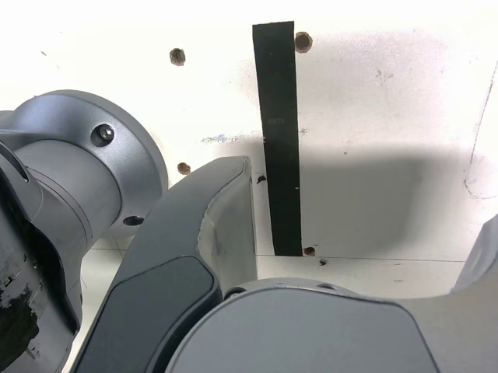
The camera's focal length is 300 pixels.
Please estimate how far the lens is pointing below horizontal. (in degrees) 57 degrees.
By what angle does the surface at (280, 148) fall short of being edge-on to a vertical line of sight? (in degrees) 90 degrees.
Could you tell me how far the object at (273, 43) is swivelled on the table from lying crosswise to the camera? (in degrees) 83 degrees.
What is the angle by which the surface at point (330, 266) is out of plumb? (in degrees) 90 degrees.
